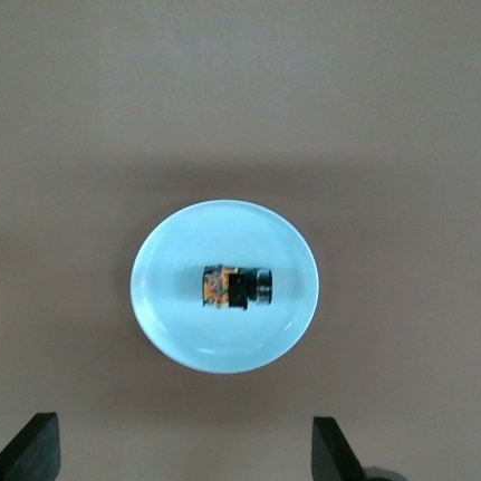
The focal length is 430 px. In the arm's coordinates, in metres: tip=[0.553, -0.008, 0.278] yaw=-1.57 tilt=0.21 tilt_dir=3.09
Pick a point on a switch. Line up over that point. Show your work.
Switch: pixel (233, 287)
Where the gripper would land: (206, 239)
Gap right in the picture ≈ 0.026 m
Gap up in the picture ≈ -0.039 m
Picture right, in the arm's axes = (cos(yaw), sin(yaw)) = (cos(-1.57), sin(-1.57)) = (0.001, -1.000)
Picture up, in the arm's axes = (-sin(yaw), cos(yaw)) = (1.000, 0.001)
Move = gap right × picture right + gap up × picture up = 0.026 × (0.001, -1.000) + (-0.039) × (1.000, 0.001) = (-0.039, -0.026) m
New position = tip + move = (0.553, -0.008) + (-0.039, -0.026) = (0.514, -0.034) m
Length of the move = √((-0.039)² + (-0.026)²) = 0.047 m
Lined up before moving (within 0.02 m)? 0.047 ≥ 0.02, so no
